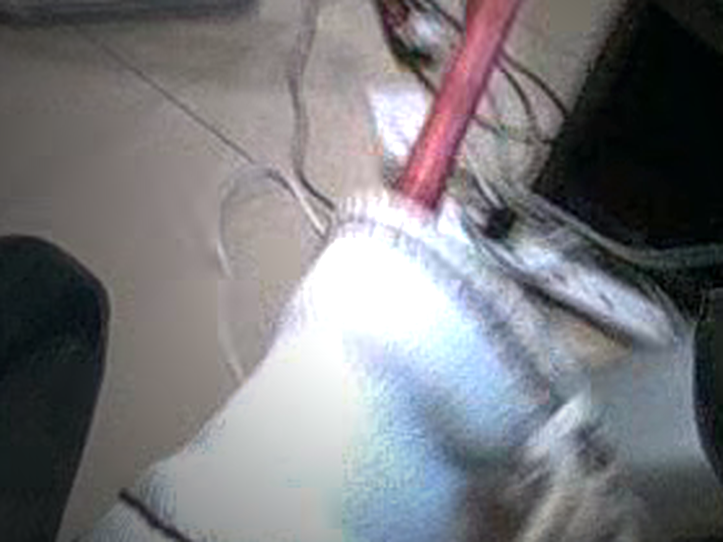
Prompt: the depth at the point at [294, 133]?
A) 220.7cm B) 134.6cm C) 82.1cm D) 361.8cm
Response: B) 134.6cm

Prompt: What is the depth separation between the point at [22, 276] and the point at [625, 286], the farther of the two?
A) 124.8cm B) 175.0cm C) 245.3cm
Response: A) 124.8cm

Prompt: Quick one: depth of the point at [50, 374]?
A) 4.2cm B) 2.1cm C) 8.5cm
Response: C) 8.5cm

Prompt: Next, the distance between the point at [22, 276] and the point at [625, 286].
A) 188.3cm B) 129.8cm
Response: B) 129.8cm

